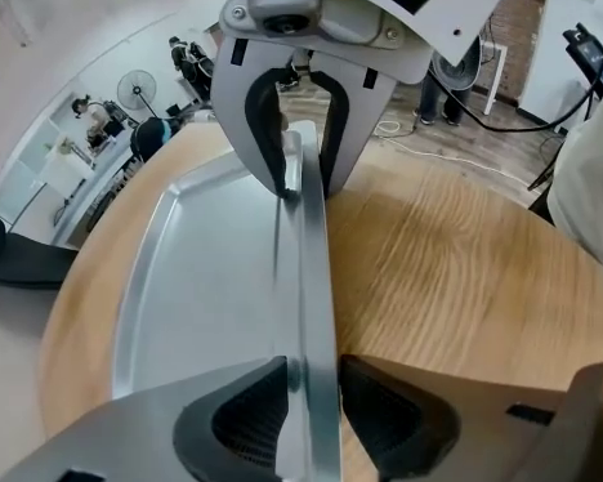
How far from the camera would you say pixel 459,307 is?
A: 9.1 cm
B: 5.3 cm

A

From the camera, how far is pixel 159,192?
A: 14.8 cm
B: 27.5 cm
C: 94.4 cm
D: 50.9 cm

B

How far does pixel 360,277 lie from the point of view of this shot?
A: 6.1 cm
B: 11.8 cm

B

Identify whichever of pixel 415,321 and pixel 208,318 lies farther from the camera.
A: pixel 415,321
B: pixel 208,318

B

